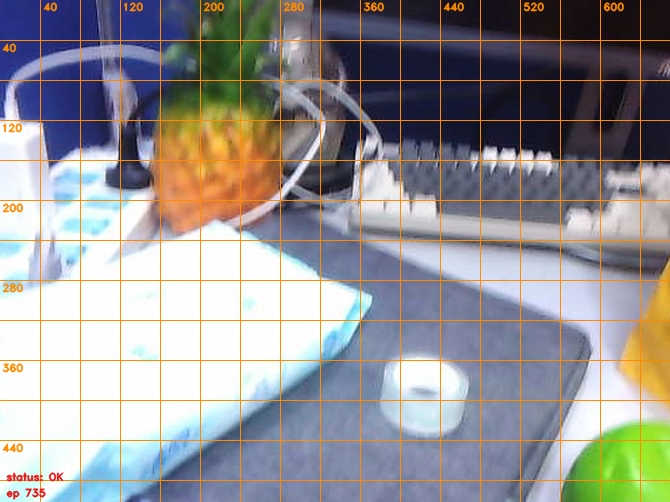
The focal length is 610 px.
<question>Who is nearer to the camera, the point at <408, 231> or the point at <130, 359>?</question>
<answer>the point at <130, 359></answer>
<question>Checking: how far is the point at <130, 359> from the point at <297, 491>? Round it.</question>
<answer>0.09 m</answer>
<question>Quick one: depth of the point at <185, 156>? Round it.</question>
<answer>0.47 m</answer>
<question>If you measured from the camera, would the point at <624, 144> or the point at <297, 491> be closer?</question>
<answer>the point at <297, 491></answer>
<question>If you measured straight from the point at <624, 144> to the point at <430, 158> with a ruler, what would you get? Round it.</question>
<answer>0.22 m</answer>
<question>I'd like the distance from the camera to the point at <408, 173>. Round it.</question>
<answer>0.59 m</answer>
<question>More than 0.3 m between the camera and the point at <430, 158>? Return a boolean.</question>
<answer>true</answer>
